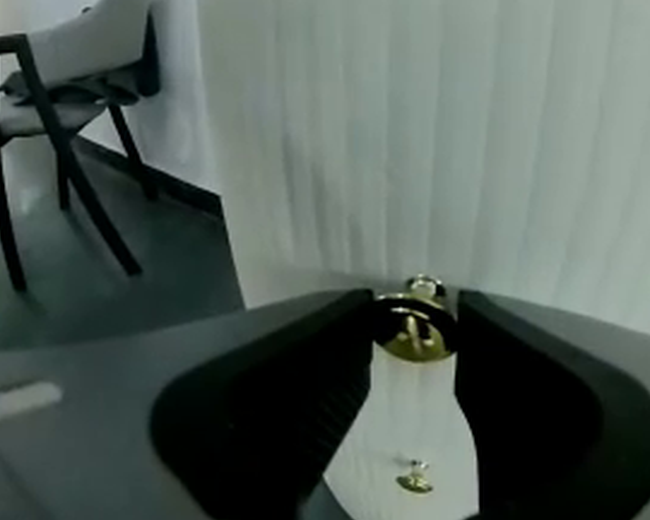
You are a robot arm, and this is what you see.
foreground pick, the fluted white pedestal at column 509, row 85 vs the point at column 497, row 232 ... the fluted white pedestal at column 509, row 85
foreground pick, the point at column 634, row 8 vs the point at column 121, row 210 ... the point at column 634, row 8
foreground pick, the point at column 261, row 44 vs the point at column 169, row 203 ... the point at column 261, row 44
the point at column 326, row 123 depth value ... 10.0 cm
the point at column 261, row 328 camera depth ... 9.2 cm
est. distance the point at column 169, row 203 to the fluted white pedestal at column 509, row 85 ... 131.3 cm
